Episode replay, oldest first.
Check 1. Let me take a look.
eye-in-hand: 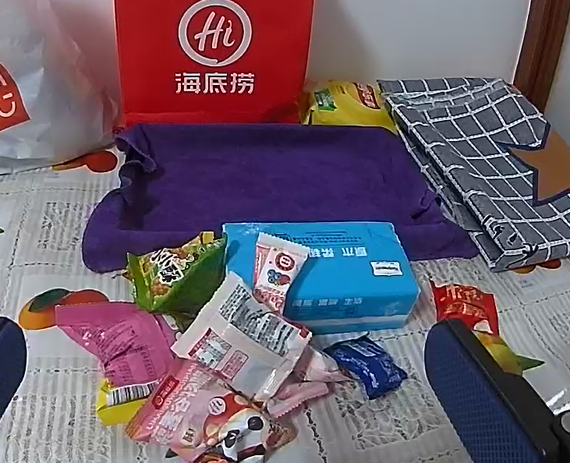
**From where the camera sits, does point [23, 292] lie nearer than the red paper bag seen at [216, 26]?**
yes

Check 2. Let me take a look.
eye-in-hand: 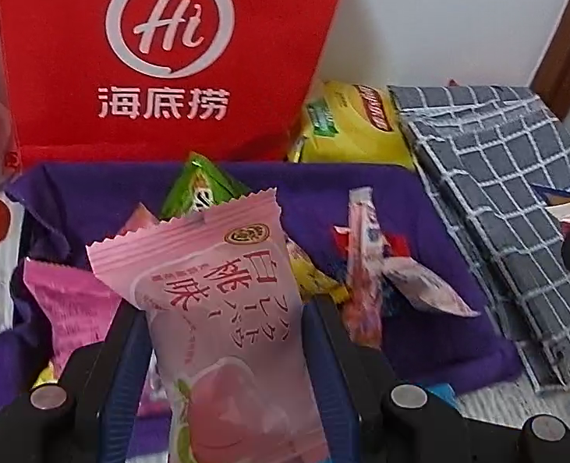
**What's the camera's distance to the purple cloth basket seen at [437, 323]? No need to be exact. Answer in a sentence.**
The purple cloth basket seen at [437, 323] lies at roughly 363 mm from the camera.

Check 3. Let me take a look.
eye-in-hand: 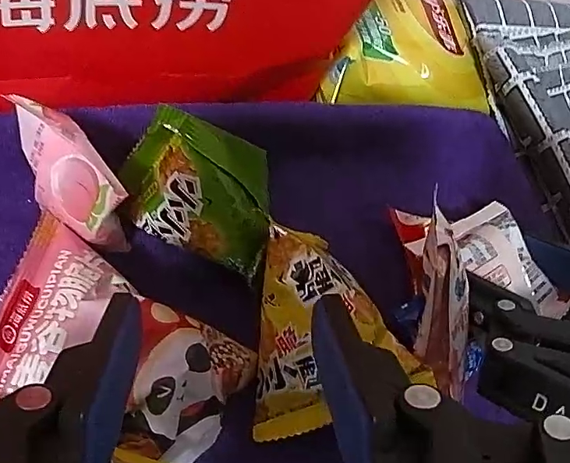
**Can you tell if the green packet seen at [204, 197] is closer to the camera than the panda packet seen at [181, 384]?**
no

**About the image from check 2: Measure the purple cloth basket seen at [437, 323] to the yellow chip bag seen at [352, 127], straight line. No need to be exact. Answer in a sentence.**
The 3D distance between the purple cloth basket seen at [437, 323] and the yellow chip bag seen at [352, 127] comes to 198 mm.

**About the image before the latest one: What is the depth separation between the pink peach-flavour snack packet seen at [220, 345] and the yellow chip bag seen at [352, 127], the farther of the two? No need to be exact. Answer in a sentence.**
The camera's distance to the yellow chip bag seen at [352, 127] is greater than its distance to the pink peach-flavour snack packet seen at [220, 345] by 328 mm.

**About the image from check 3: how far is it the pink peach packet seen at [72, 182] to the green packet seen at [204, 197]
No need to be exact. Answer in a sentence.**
From the pink peach packet seen at [72, 182] to the green packet seen at [204, 197] it is 47 mm.

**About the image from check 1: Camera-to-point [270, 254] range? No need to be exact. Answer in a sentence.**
The camera sees point [270, 254] at a depth of 350 mm.

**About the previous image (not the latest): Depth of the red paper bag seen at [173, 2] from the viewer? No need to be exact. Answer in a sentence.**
From where the picture was taken, the red paper bag seen at [173, 2] is about 269 mm away.

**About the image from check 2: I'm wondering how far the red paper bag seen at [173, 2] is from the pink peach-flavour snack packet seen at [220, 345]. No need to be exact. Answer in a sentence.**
In the real scene, the pink peach-flavour snack packet seen at [220, 345] and the red paper bag seen at [173, 2] are separated by 236 mm, point to point.

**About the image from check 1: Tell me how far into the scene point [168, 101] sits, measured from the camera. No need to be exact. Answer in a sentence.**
Point [168, 101] sits 554 mm from the camera.

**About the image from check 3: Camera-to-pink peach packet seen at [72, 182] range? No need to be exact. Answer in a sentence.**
Seen from the camera, the pink peach packet seen at [72, 182] lies at a depth of 145 mm.

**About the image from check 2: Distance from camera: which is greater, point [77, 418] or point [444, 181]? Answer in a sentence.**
Comparing how far point [77, 418] and point [444, 181] are from the camera, the farther is point [444, 181].

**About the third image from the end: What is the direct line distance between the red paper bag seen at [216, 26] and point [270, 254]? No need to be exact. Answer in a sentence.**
A straight line from the red paper bag seen at [216, 26] to point [270, 254] would be 298 mm long.

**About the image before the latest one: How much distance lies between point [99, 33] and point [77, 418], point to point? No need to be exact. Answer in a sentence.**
Going straight from point [99, 33] to point [77, 418] covers 267 mm.

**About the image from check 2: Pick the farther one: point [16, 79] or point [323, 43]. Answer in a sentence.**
In terms of distance to the camera, between point [16, 79] and point [323, 43] the larger belongs to point [323, 43].

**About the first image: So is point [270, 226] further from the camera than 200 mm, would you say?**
yes

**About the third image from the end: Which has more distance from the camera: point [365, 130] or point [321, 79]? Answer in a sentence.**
Comparing how far point [321, 79] and point [365, 130] are from the camera, the farther is point [321, 79].

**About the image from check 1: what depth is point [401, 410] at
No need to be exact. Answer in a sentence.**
From where the picture was taken, point [401, 410] is about 347 mm away.

